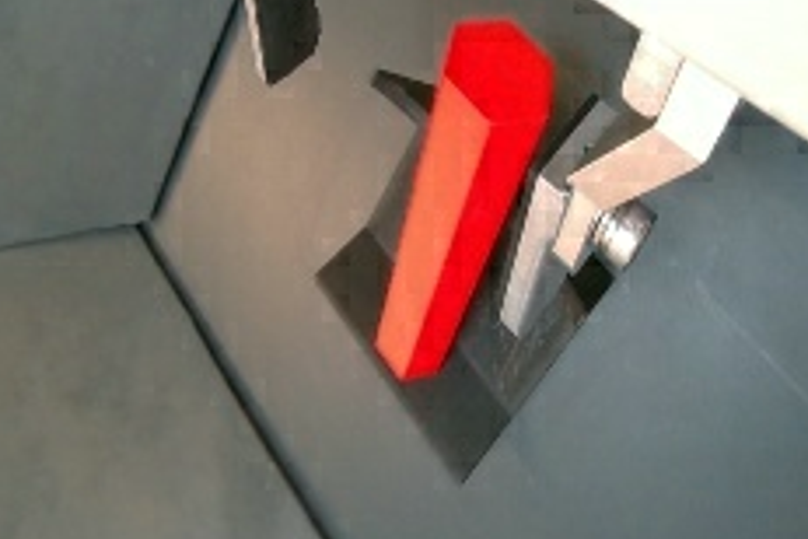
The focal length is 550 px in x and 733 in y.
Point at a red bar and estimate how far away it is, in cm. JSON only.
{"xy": [494, 96], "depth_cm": 17.7}
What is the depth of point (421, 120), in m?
0.25
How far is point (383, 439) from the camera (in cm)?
34.9
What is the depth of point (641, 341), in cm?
26.6
